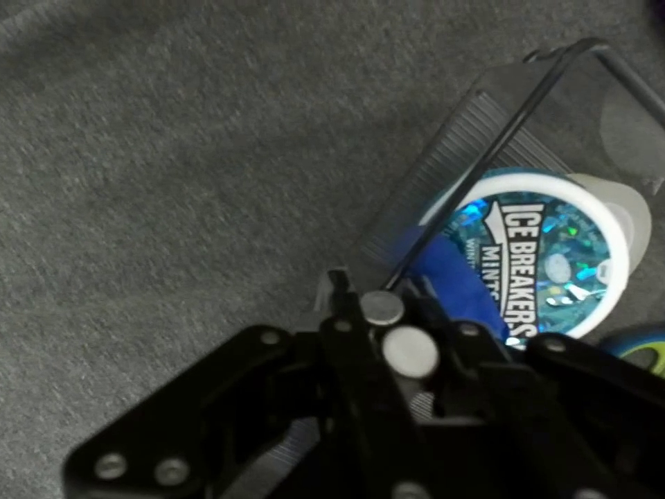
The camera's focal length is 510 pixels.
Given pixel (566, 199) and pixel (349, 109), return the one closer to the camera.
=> Pixel (566, 199) is nearer.
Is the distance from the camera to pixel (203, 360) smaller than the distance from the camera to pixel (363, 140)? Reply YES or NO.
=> YES
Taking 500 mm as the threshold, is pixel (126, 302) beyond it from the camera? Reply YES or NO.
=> NO
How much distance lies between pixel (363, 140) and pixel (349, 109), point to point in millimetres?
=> About 15 mm apart.
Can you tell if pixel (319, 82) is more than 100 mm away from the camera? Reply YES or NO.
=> YES
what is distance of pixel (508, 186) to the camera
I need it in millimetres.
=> About 187 mm.
